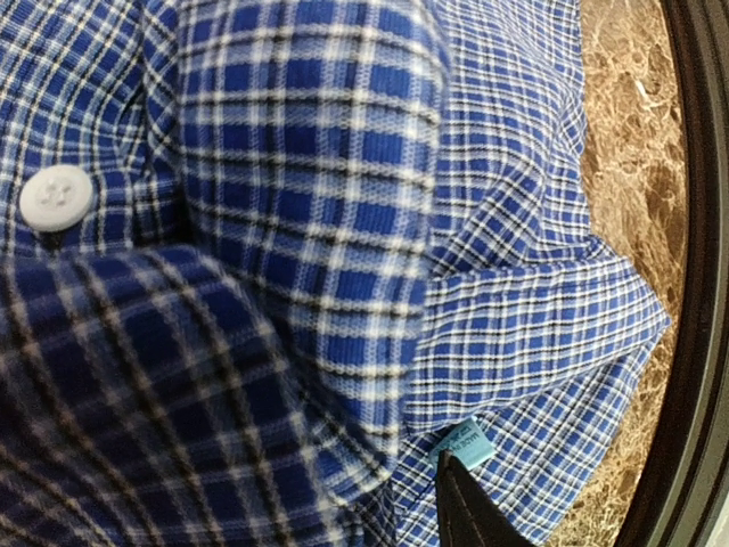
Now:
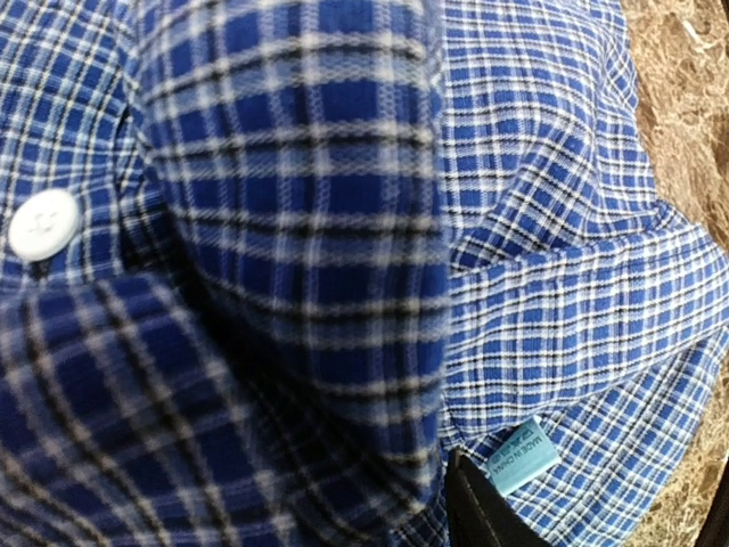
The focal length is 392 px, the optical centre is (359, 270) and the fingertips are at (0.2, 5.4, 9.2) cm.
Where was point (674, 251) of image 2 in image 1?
[602, 278]
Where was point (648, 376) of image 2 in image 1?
[573, 385]
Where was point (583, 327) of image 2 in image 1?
[521, 336]
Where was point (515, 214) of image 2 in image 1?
[469, 237]
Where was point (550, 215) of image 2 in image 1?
[500, 241]
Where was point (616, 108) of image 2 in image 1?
[564, 154]
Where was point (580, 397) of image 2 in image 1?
[515, 398]
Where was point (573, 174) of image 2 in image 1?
[524, 209]
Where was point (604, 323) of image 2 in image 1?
[539, 334]
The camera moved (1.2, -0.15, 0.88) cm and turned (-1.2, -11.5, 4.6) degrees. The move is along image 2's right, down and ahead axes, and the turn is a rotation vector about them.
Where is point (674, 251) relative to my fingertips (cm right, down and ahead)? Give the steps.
Same point in image 1: (602, 278)
Lens distortion: too large to triangulate
Estimated depth: about 7.5 cm
Right of the camera: about 7.8 cm
Down from the camera: about -0.5 cm
From the fingertips = (right, down, depth) - fingertips = (7.8, -0.5, 7.5) - (0.2, 5.4, 9.2) = (7.6, -5.9, -1.7) cm
Between the fingers? no
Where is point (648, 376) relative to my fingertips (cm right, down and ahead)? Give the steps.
Same point in image 1: (573, 385)
Lens distortion: too large to triangulate
Estimated depth: about 9.0 cm
Right of the camera: about 8.5 cm
Down from the camera: about 3.1 cm
From the fingertips = (right, down, depth) - fingertips = (8.5, 3.1, 9.0) - (0.2, 5.4, 9.2) = (8.3, -2.3, -0.2) cm
Between the fingers? no
